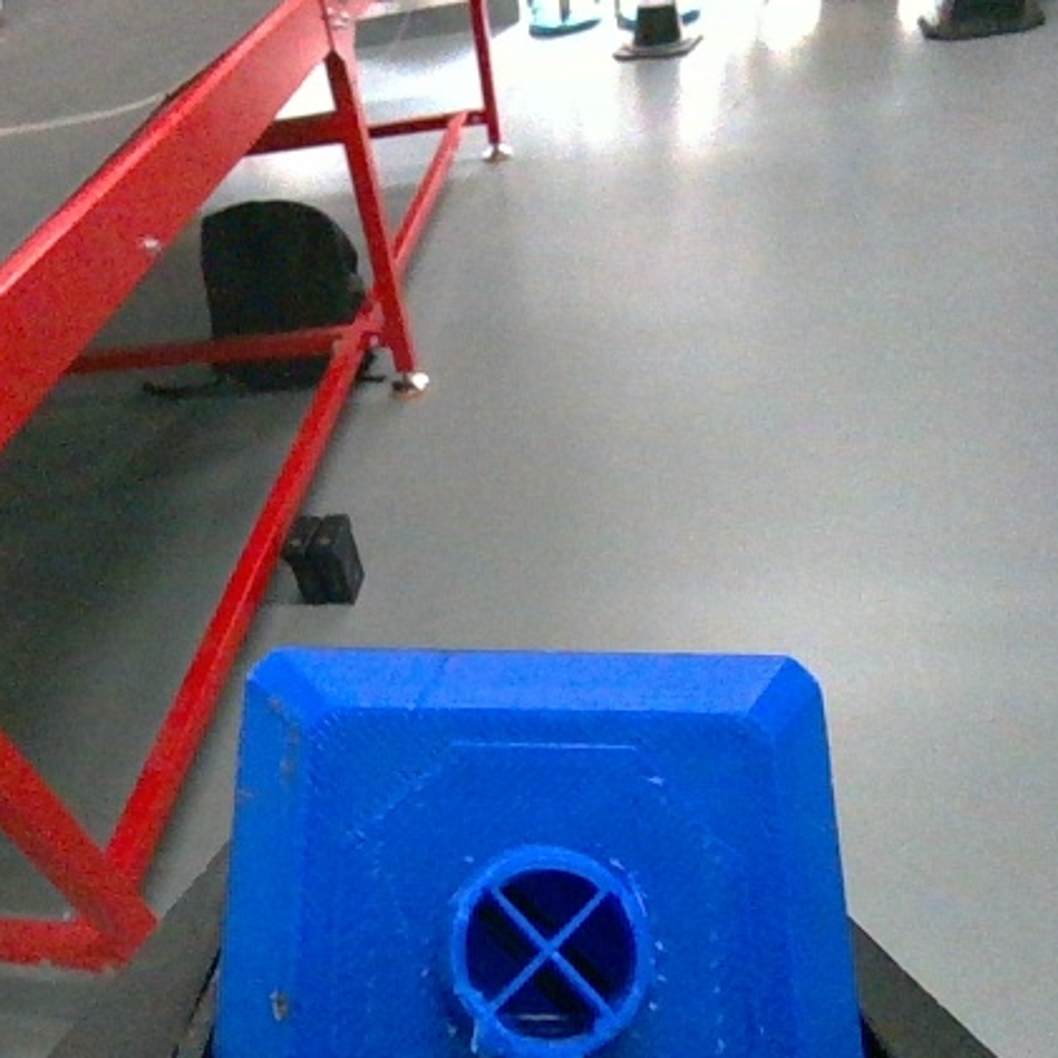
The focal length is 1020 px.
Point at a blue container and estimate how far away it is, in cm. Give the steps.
Location: (540, 935)
Edges: (227, 924), (845, 924)
Span in pixels = 845 − 227 = 618 px
Physical span ≈ 4.2 cm
Depth = focal length × physical span ÷ span in pixels = 1020 × 4.2 ÷ 618 = 6.9 cm
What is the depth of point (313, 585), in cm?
171.7
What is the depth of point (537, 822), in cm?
6.9
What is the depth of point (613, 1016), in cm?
6.4
